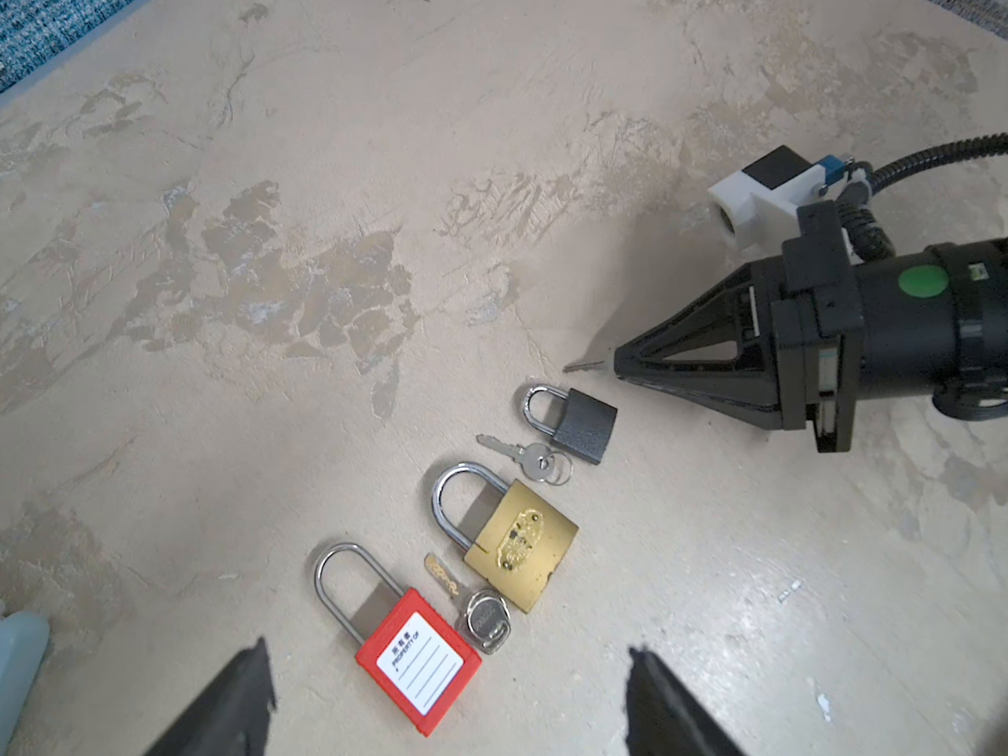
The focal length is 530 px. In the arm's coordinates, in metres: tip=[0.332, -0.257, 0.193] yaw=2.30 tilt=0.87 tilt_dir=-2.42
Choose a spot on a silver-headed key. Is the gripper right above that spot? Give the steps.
Silver-headed key: at (483, 617)
Going straight down, the gripper lands at: (439, 649)
Error right in the image ≈ 0.022 m
Error up in the image ≈ 0.013 m
Image right, in the arm's axes = (cos(yaw), sin(yaw)) = (cos(2.30), sin(2.30)) = (-0.666, 0.746)
Image up, in the arm's axes = (-sin(yaw), cos(yaw)) = (-0.746, -0.666)
Move = error right × image right + error up × image up = 0.022 × (-0.666, 0.746) + 0.013 × (-0.746, -0.666) = (-0.024, 0.008) m
Target = tip + move = (0.332, -0.257) + (-0.024, 0.008) = (0.308, -0.249) m
Distance to move = √((-0.024)² + 0.008²) = 0.025 m
Lined up (within 0.02 m)? 0.025 ≥ 0.02, so no
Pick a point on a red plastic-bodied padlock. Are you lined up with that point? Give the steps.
Red plastic-bodied padlock: at (417, 664)
Going straight down, the gripper lands at: (439, 649)
Error right in the image ≈ -0.009 m
Error up in the image ≈ -0.005 m
Image right, in the arm's axes = (cos(yaw), sin(yaw)) = (cos(2.30), sin(2.30)) = (-0.666, 0.746)
Image up, in the arm's axes = (-sin(yaw), cos(yaw)) = (-0.746, -0.666)
Move = error right × image right + error up × image up = -0.009 × (-0.666, 0.746) + (-0.005) × (-0.746, -0.666) = (0.010, -0.003) m
Target = tip + move = (0.332, -0.257) + (0.010, -0.003) = (0.342, -0.260) m
Distance to move = √(0.010² + (-0.003)²) = 0.010 m
Lined up (within 0.02 m)? 0.010 < 0.02, so yes
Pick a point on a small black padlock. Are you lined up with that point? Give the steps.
Small black padlock: at (584, 422)
Going straight down, the gripper lands at: (439, 649)
Error right in the image ≈ 0.079 m
Error up in the image ≈ 0.104 m
Image right, in the arm's axes = (cos(yaw), sin(yaw)) = (cos(2.30), sin(2.30)) = (-0.666, 0.746)
Image up, in the arm's axes = (-sin(yaw), cos(yaw)) = (-0.746, -0.666)
Move = error right × image right + error up × image up = 0.079 × (-0.666, 0.746) + 0.104 × (-0.746, -0.666) = (-0.130, -0.010) m
Target = tip + move = (0.332, -0.257) + (-0.130, -0.010) = (0.202, -0.267) m
Distance to move = √((-0.130)² + (-0.010)²) = 0.130 m
Lined up (within 0.02 m)? 0.130 ≥ 0.02, so no
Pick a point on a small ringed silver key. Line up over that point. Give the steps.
Small ringed silver key: at (527, 456)
Going straight down, the gripper lands at: (439, 649)
Error right in the image ≈ 0.049 m
Error up in the image ≈ 0.089 m
Image right, in the arm's axes = (cos(yaw), sin(yaw)) = (cos(2.30), sin(2.30)) = (-0.666, 0.746)
Image up, in the arm's axes = (-sin(yaw), cos(yaw)) = (-0.746, -0.666)
Move = error right × image right + error up × image up = 0.049 × (-0.666, 0.746) + 0.089 × (-0.746, -0.666) = (-0.099, -0.023) m
Target = tip + move = (0.332, -0.257) + (-0.099, -0.023) = (0.233, -0.280) m
Distance to move = √((-0.099)² + (-0.023)²) = 0.102 m
Lined up before moving (within 0.02 m)? 0.102 ≥ 0.02, so no
